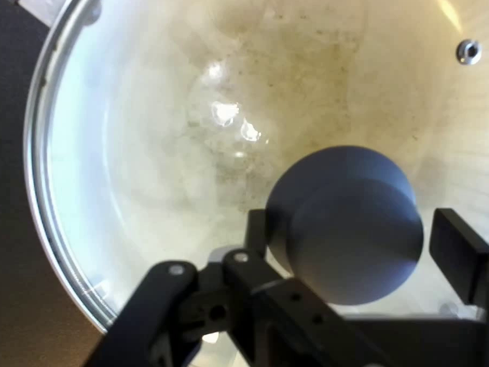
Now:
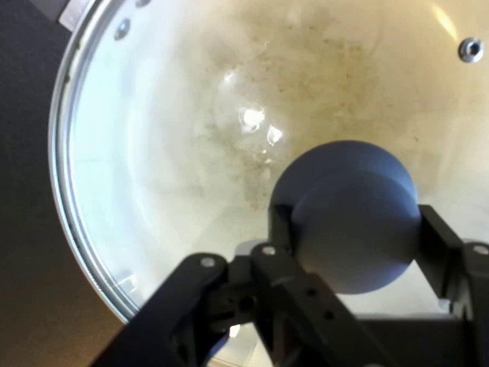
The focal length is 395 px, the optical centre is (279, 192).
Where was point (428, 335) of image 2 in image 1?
on the gripper
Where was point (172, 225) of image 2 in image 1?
[134, 213]
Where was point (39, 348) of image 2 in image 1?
out of view
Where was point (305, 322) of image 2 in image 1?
on the gripper
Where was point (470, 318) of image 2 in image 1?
on the gripper
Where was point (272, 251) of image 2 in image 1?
on the gripper
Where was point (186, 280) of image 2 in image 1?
on the gripper
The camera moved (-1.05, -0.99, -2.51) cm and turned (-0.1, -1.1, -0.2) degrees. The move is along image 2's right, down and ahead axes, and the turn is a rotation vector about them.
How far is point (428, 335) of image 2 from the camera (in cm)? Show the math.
Match in image 1: it moves with the camera, so can't triangulate
Estimated depth ≈ 9.1 cm
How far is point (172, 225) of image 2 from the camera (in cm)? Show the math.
Match in image 1: (134, 213)
Lens distortion: small
Without the rotation = (134, 213) rotated by (0.1, 1.1, 0.2) degrees = (142, 212)
Parallax in x = 142 − 172 = -30 px
Pixels from centre = 142 − 279 = -137 px
Depth = (focal length × move right − pixels from centre × move ahead) / parallax = (395 × (-1.05) − (-137) × (-2.51)) / (-30) = (-414.75 − 343.87) / (-30) = -758.62 / (-30) = 25.3 cm
